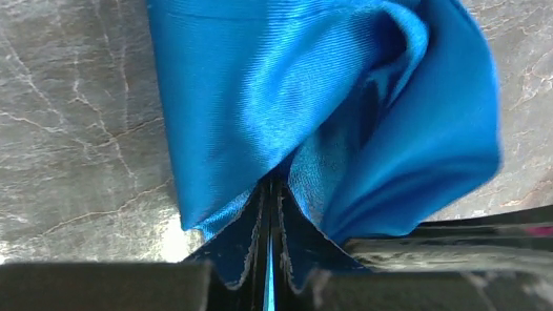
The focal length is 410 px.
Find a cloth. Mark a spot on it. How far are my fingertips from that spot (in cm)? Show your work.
Where the fingertips would meet: pixel (270, 191), depth: about 14.9 cm
Cloth: pixel (335, 73), depth: about 11.5 cm
Ahead = object depth - fingertip depth = 11.5 - 14.9 = -3.4 cm
Right of the fingertips: about 1.9 cm
Down from the fingertips: about -3.7 cm
Total distance = sqrt(ahead^2 + right^2 + down^2) = sqrt((-3.4)^2 + 1.9^2 + (-3.7)^2) = 5.4 cm
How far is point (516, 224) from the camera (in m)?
0.119
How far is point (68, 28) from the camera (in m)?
0.100
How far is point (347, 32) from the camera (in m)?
0.109
